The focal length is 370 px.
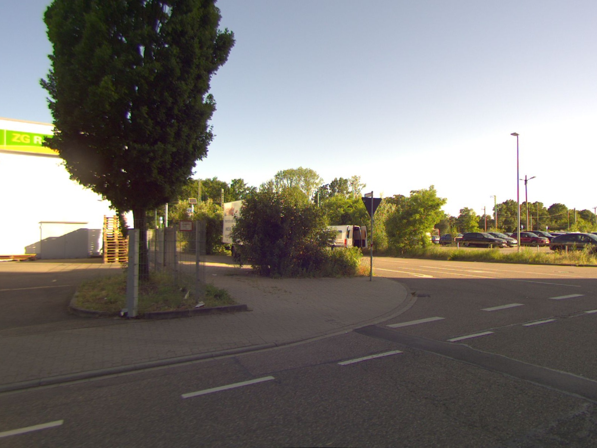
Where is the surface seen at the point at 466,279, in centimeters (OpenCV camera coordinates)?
(615, 197, 1310)

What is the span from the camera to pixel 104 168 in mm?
9543

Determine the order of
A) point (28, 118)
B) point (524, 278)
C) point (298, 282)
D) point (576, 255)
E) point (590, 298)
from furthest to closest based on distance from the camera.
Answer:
point (28, 118), point (576, 255), point (524, 278), point (298, 282), point (590, 298)

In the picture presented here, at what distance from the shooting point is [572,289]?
10369 mm

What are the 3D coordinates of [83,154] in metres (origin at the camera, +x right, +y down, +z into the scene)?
(-5.51, -1.73, 9.85)

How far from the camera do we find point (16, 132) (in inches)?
909

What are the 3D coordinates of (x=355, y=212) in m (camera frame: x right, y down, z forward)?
(5.85, -1.12, 36.93)

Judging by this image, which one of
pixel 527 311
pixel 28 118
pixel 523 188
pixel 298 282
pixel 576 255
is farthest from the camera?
pixel 523 188

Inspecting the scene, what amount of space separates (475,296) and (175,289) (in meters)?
7.67

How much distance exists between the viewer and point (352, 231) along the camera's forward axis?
35.2 meters

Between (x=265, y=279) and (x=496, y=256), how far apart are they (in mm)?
19144

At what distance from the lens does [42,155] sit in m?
23.8

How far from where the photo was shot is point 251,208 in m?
14.7

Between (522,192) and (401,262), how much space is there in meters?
33.8

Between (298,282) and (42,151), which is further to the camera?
(42,151)

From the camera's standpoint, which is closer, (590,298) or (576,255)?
(590,298)

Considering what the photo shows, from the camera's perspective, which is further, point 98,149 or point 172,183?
point 172,183

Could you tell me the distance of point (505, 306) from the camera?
8.09 m

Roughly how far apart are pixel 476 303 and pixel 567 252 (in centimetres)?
1898

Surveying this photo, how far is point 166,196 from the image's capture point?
34.7ft

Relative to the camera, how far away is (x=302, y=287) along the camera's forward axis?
1071 centimetres

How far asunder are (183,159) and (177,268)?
283 centimetres

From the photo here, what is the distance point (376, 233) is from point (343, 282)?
2591cm
